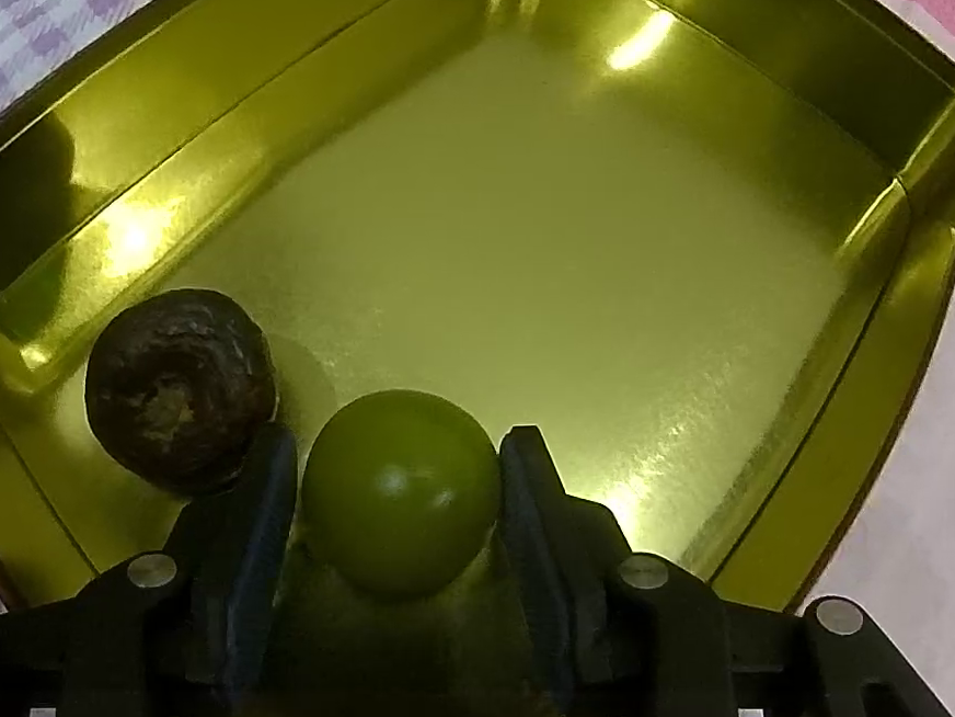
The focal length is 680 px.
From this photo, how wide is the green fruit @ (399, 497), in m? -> ~0.035 m
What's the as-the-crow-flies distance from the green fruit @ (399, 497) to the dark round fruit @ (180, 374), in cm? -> ~4.8 cm
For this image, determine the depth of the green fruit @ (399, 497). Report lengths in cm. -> ~10.7 cm
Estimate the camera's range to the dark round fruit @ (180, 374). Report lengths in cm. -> ~12.4 cm
